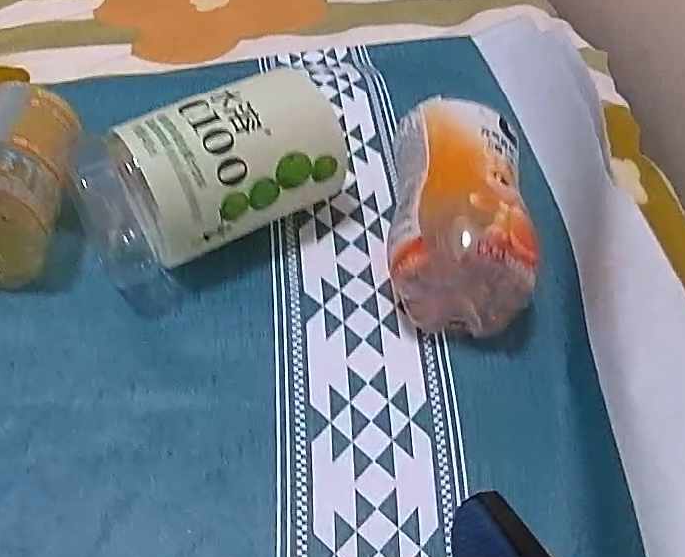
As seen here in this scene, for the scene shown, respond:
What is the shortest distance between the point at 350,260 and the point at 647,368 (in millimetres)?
135

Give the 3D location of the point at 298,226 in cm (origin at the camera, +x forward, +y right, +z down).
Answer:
(27.8, -2.0, -2.4)

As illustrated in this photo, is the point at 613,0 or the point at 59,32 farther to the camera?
the point at 613,0

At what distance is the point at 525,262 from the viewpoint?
0.217 meters

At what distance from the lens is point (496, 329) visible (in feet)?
0.780

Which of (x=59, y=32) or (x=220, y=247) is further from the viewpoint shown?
(x=59, y=32)

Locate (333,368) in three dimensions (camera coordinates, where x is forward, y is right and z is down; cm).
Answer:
(23.7, -0.3, 3.5)

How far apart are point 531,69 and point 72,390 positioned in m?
0.303

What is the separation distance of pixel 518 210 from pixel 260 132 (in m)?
0.102

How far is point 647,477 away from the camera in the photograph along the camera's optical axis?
0.177 meters

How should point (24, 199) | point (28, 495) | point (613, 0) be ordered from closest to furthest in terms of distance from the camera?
point (28, 495) < point (24, 199) < point (613, 0)

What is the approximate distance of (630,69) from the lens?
2.739 feet

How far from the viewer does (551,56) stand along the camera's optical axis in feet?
1.084

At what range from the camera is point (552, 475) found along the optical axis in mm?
219

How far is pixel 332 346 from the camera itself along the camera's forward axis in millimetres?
243

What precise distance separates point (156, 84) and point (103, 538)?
10.23 inches

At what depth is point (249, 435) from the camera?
0.218 m

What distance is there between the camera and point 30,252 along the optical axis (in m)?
0.223

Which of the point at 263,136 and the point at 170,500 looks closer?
the point at 170,500

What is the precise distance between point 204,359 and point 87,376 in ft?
0.154

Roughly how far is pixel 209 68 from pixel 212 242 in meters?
0.172

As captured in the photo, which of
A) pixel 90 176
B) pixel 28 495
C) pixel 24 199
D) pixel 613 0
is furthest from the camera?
pixel 613 0

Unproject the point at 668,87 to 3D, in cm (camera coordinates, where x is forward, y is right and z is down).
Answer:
(76.0, 48.3, -27.2)
